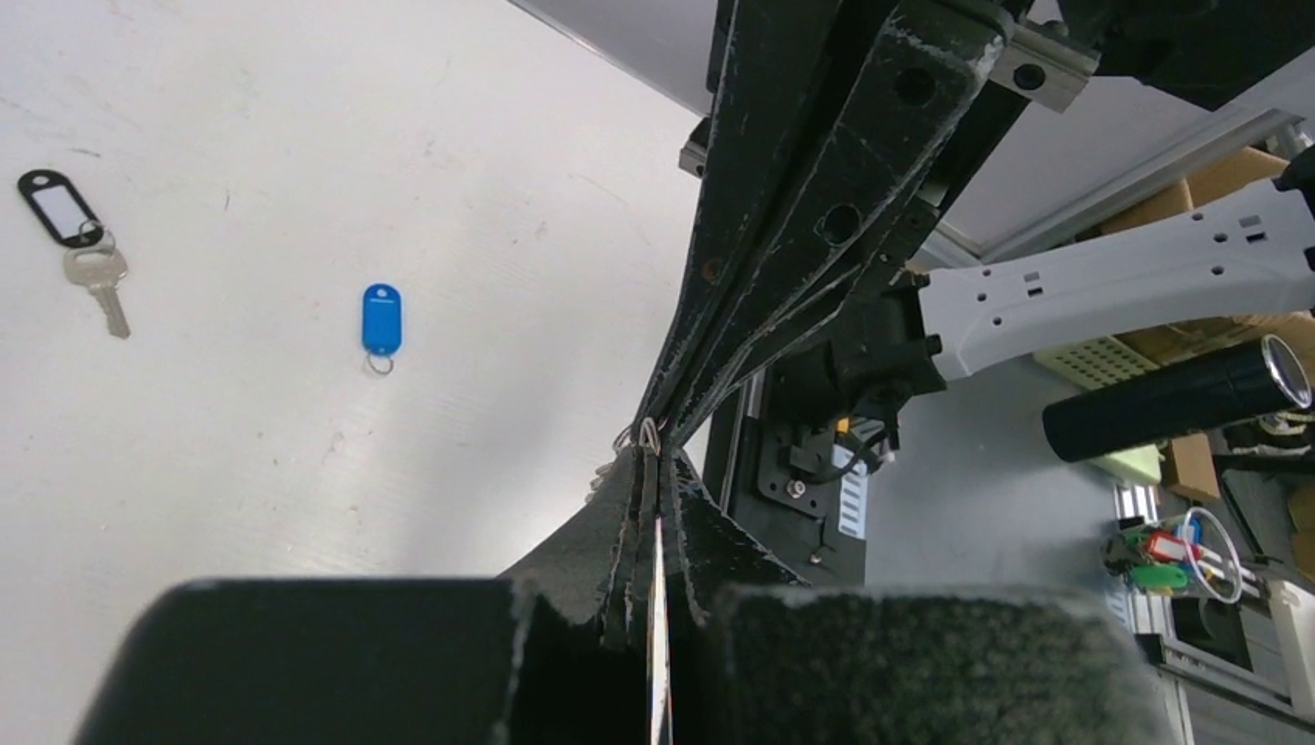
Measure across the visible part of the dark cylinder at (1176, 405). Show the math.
Physical span ≈ 6.5 cm
Endpoints: (1167, 367), (1183, 434)
Span in pixels = √((1183 - 1167)² + (434 - 367)²) = 69 px
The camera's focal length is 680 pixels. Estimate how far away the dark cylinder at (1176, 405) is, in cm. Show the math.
Depth = focal length · physical span / span in pixels = 680 · 6.5 / 69 = 64.1 cm
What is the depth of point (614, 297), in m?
0.51
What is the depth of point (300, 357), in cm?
38.5
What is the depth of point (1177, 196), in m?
0.68
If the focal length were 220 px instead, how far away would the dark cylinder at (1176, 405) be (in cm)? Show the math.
Depth = focal length · physical span / span in pixels = 220 · 6.5 / 69 = 20.7 cm
